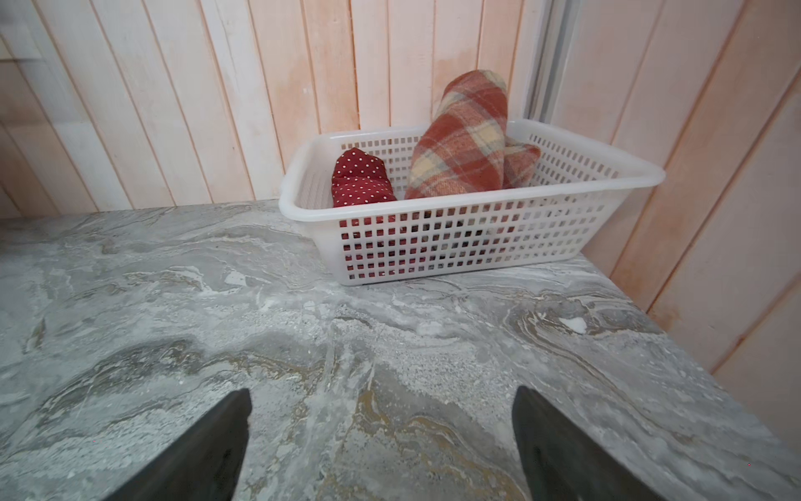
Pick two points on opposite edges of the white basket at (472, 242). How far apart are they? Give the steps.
Real span: about 32.5 cm
Opposite edges: (283, 215), (665, 177)
Span in the image = sqrt((665 - 283)^2 + (215 - 177)^2) = 384 px
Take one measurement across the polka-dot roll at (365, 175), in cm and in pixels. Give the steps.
Real span: about 8.6 cm
Opposite edges: (331, 179), (386, 173)
Span in the image = sqrt((386 - 331)^2 + (179 - 173)^2) = 55 px
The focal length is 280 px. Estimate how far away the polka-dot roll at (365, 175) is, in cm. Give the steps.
Depth = focal length * real span / span in the image = 280 * 8.6 / 55 = 43.8 cm
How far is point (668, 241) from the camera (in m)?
0.273
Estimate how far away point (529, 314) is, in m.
0.272
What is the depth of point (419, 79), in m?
0.425
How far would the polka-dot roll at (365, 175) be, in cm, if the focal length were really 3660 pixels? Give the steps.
Depth = focal length * real span / span in the image = 3660 * 8.6 / 55 = 572.3 cm
